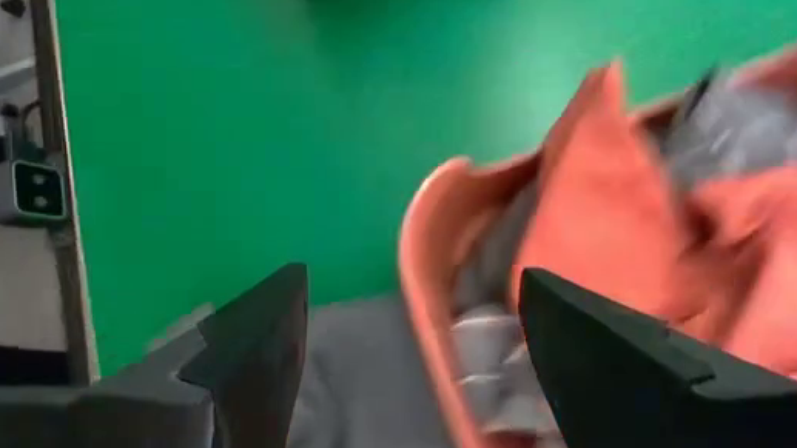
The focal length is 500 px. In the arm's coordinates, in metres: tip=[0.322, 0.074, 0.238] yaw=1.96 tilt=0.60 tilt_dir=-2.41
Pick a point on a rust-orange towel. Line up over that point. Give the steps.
Rust-orange towel: pixel (725, 257)
Going straight down, the gripper lands at: (463, 295)
Offset right in the image ≈ 0.118 m
Offset up in the image ≈ 0.016 m
Image right, in the arm's axes = (cos(yaw), sin(yaw)) = (cos(1.96), sin(1.96)) = (-0.379, 0.925)
Image up, in the arm's axes = (-sin(yaw), cos(yaw)) = (-0.925, -0.379)
Move = offset right × image right + offset up × image up = 0.118 × (-0.379, 0.925) + 0.016 × (-0.925, -0.379) = (-0.060, 0.103) m
Goal = tip + move = (0.322, 0.074) + (-0.060, 0.103) = (0.262, 0.177) m
Distance to move = √((-0.060)² + 0.103²) = 0.119 m
Already lined up (within 0.02 m)? 0.119 ≥ 0.02, so no
